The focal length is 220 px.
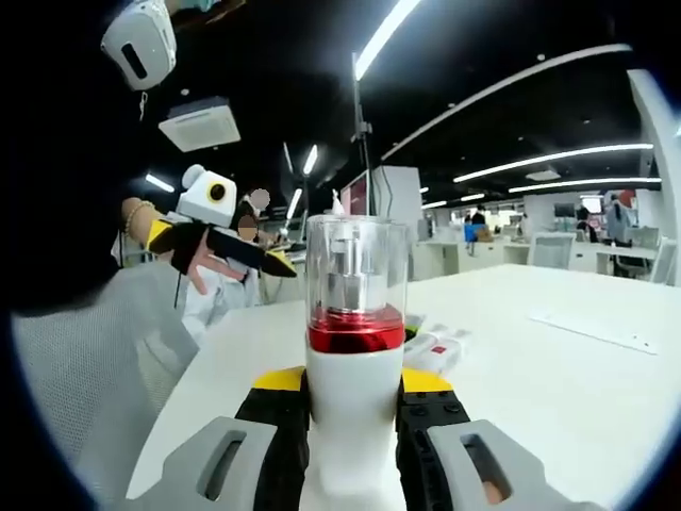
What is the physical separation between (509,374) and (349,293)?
0.803 feet

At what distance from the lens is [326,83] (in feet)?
6.474

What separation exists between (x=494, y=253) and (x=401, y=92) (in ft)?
7.730

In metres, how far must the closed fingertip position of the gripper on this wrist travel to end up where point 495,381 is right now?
0.174

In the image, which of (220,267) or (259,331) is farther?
(259,331)

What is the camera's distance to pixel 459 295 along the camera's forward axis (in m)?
0.535

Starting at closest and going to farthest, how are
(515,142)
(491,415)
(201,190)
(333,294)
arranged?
(333,294) → (491,415) → (201,190) → (515,142)

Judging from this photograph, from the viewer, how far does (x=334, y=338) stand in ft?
0.258

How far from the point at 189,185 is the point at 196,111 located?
8.729ft

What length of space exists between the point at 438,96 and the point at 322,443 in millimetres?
3409

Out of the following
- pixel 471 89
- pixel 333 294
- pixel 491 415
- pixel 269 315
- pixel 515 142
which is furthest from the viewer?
pixel 515 142

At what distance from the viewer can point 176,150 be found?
2.512 m

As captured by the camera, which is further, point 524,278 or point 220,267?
point 524,278

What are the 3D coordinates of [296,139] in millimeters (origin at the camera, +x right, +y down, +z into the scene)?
(-957, -2110, 3274)

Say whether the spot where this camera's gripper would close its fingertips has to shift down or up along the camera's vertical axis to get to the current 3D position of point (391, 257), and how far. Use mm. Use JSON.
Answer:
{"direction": "up", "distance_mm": 58}

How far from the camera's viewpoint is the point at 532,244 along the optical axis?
1.205 m

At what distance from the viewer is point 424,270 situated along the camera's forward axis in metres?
3.778

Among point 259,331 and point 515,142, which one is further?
point 515,142

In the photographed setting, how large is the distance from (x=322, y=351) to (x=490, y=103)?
12.091 ft

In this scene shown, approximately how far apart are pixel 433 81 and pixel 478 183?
12.346 feet

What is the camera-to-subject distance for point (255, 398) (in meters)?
0.070

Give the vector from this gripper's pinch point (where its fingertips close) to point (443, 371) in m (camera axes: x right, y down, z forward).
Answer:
(0.087, 0.061, 0.086)

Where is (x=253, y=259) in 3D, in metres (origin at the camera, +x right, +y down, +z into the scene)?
(-0.122, -0.008, 0.256)

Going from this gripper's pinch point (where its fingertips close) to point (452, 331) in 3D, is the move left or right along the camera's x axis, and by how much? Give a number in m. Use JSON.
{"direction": "right", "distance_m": 0.127}

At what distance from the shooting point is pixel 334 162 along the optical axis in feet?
2.476

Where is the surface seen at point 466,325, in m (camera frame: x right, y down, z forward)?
(0.201, 0.106, 0.353)

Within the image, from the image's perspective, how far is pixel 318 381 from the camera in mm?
80
